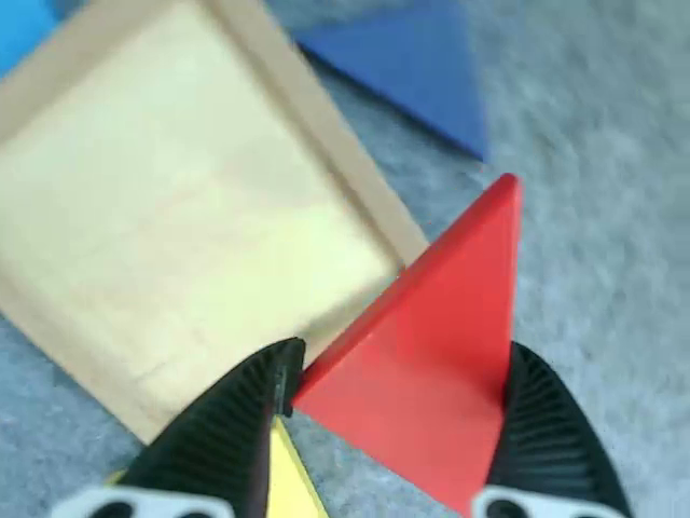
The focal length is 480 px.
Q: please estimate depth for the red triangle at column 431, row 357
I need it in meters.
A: Approx. 0.103m.
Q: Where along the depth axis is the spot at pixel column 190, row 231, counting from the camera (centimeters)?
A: Approx. 15.6cm.
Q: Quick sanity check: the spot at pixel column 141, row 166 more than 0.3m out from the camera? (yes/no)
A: No.
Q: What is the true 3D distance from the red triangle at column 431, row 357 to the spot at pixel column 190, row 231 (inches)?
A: Approx. 3.6in.
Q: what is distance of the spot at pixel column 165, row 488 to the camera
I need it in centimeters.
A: Approx. 7.7cm.
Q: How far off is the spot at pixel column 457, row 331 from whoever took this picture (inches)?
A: Approx. 3.9in.
